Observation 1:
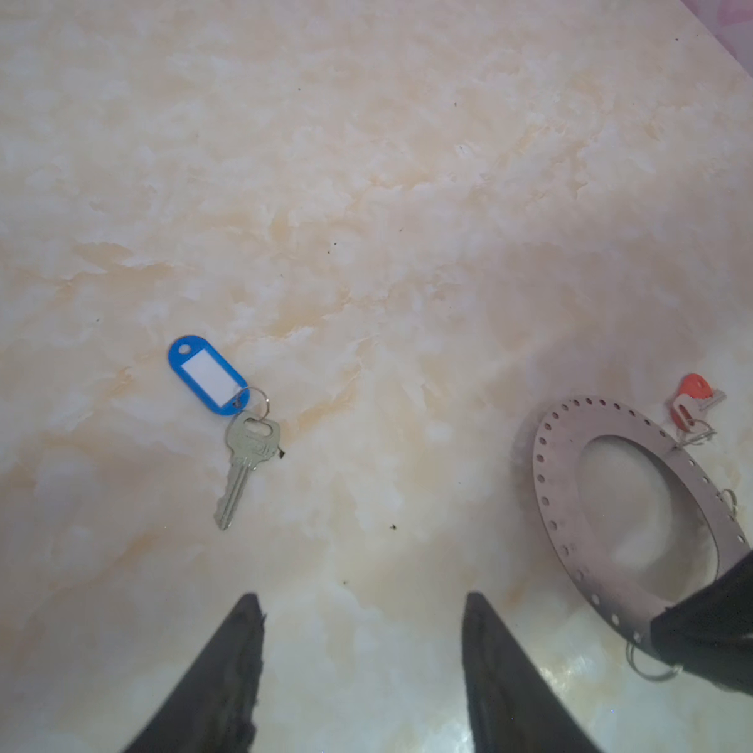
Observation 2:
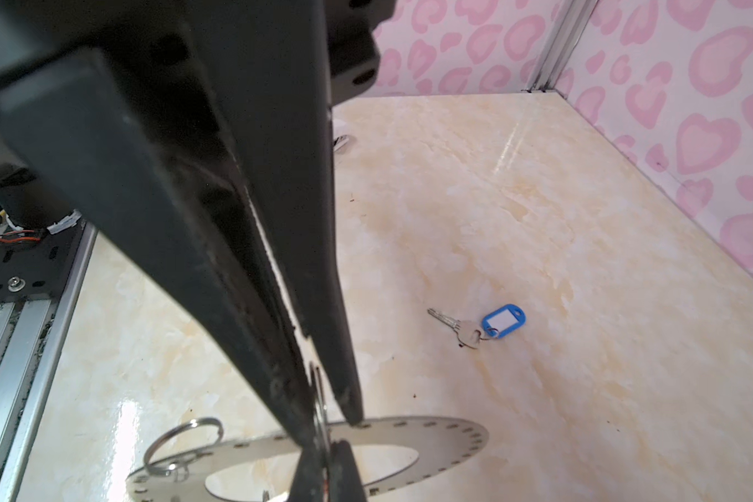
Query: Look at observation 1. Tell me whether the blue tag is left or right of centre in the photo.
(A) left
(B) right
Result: A
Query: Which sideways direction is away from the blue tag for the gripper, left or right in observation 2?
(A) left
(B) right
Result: A
